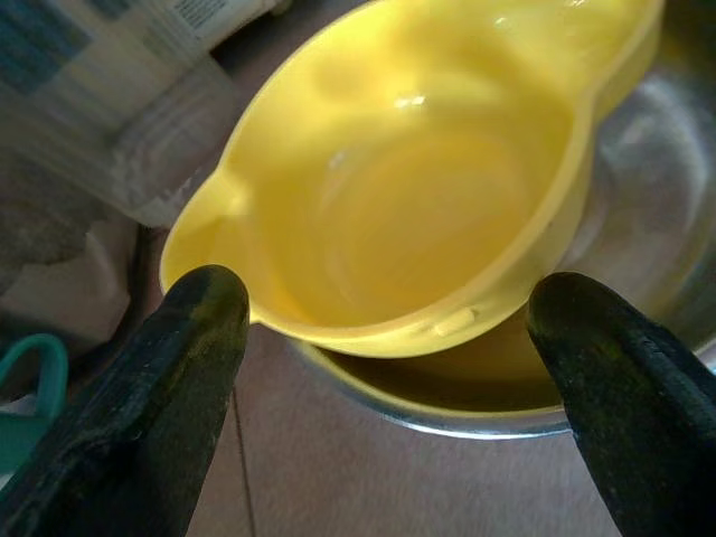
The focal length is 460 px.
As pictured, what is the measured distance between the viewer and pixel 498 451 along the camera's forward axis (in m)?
0.126

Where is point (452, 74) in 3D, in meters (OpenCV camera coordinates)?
(0.032, -0.068, 0.152)

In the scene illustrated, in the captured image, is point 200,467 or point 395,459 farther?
point 395,459

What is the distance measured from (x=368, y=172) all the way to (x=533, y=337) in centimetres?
10.0

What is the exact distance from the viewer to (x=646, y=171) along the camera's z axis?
0.138 m

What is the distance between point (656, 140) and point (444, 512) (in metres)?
0.132

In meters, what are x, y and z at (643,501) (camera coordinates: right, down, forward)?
(0.042, 0.034, 0.065)

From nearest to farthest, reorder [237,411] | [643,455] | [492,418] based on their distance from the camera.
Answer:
1. [643,455]
2. [492,418]
3. [237,411]

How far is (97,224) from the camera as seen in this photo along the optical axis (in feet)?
0.694

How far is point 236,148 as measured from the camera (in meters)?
0.161

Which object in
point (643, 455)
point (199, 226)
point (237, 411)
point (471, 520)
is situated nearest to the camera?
point (643, 455)

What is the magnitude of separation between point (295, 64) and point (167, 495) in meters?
0.140

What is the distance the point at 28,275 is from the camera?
0.603 feet

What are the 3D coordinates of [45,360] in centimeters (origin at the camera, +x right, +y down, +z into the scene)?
(-12.9, 3.7, 18.3)

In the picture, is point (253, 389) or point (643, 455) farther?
point (253, 389)

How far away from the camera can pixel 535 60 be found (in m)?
0.127

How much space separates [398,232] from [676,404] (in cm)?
11.2

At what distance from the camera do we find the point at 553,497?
116 millimetres

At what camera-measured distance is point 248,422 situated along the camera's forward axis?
0.175 meters

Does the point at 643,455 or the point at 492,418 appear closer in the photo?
the point at 643,455

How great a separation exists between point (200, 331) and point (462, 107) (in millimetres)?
124

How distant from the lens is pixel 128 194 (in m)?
0.215

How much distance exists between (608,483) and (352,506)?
90 mm
